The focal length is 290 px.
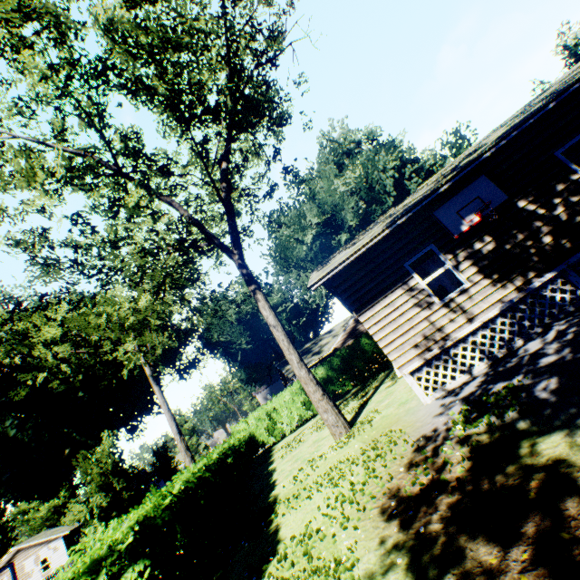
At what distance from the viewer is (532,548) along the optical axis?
2.66 metres

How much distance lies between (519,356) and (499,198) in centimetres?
430

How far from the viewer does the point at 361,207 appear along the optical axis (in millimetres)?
28422

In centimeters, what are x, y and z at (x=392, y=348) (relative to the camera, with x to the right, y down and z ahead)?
(308, 175, 867)

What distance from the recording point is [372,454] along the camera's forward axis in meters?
7.37

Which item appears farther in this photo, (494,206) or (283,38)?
(283,38)

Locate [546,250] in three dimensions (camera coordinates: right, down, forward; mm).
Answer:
(6970, -1069, 7867)

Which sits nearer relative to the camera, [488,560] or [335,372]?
[488,560]

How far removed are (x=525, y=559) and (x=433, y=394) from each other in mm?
6028

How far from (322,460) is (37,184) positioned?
48.8ft

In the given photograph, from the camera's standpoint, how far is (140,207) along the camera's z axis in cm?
1165

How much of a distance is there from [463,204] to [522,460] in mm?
6798

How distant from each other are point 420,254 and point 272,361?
2204 inches

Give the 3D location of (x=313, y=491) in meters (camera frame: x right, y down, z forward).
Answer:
(0.61, 5.36, 7.70)

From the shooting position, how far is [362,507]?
5.15m

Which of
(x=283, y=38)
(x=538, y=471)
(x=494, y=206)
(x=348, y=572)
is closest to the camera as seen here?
(x=538, y=471)

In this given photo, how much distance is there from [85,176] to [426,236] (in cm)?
1149

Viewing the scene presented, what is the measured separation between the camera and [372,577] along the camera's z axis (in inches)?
142

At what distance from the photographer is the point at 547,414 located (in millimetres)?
4297

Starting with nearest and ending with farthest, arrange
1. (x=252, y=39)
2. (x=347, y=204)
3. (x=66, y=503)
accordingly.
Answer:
(x=252, y=39) < (x=347, y=204) < (x=66, y=503)

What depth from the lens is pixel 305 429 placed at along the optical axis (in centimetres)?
1948

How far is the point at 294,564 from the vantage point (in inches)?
197

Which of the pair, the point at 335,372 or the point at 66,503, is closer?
the point at 335,372
